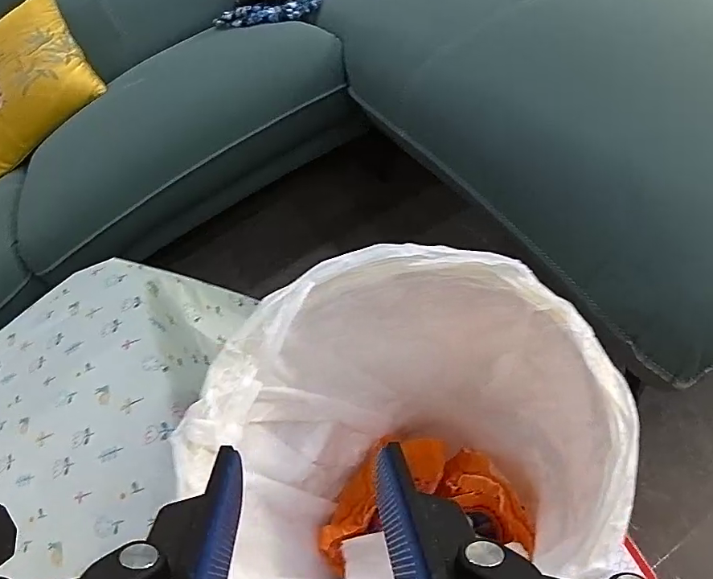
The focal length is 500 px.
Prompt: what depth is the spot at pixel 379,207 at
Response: 111.8 cm.

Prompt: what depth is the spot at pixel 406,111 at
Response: 70.8 cm.

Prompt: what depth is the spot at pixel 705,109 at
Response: 44.7 cm.

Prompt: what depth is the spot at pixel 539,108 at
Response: 51.8 cm.

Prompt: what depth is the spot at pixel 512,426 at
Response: 38.5 cm.

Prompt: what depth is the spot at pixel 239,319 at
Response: 56.2 cm.

